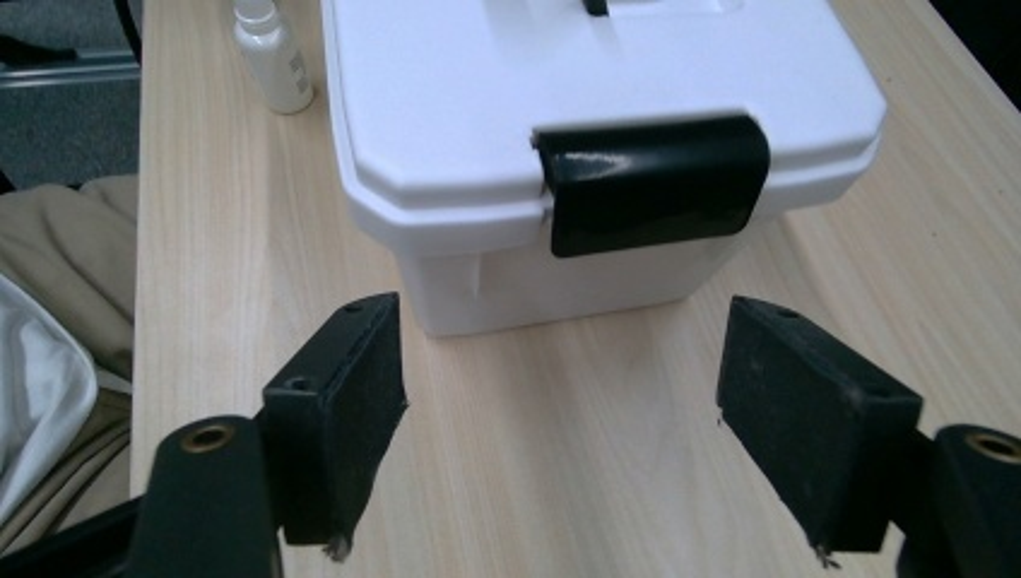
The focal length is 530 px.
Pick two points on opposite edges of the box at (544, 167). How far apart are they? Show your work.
Real size ~ 16.8 cm
Edges: (340, 167), (865, 167)
Apparent size = 865 - 340 = 525 px
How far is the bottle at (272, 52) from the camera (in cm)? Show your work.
Real size ~ 2.6 cm
Edges: (249, 63), (293, 43)
Apparent size = sqrt((293 - 249)**2 + (63 - 43)**2) = 48 px
Distance = focal length * real size / apparent size = 530 * 2.6 / 48 = 28.7 cm
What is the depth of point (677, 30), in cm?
17.3
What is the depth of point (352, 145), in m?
0.144
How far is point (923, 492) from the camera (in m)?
0.065
